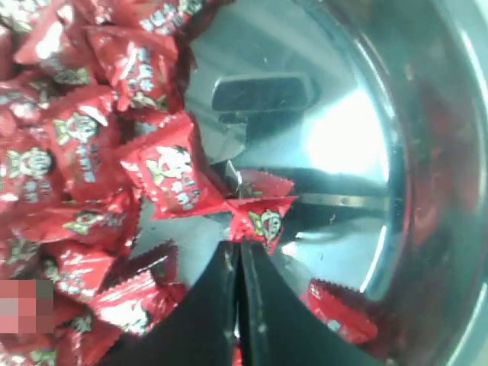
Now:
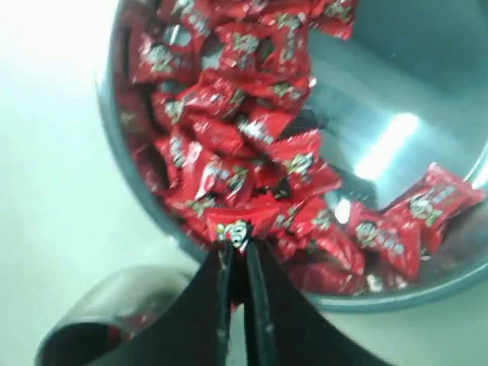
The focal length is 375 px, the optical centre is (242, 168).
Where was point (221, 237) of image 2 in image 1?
moved
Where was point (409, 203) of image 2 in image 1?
hidden
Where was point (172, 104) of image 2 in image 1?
out of view
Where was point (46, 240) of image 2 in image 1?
out of view
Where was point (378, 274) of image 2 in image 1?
out of view
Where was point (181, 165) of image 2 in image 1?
out of view
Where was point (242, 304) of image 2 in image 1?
on the gripper
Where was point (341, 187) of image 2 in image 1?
hidden
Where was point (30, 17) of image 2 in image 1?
out of view
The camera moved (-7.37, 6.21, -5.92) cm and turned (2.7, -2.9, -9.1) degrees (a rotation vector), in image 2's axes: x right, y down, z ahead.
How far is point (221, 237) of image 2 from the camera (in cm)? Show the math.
In image 1: it moved, so can't triangulate
Estimated depth ~ 11.6 cm
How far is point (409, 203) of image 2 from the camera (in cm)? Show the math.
In image 1: hidden, so can't triangulate
Estimated depth ~ 20.1 cm
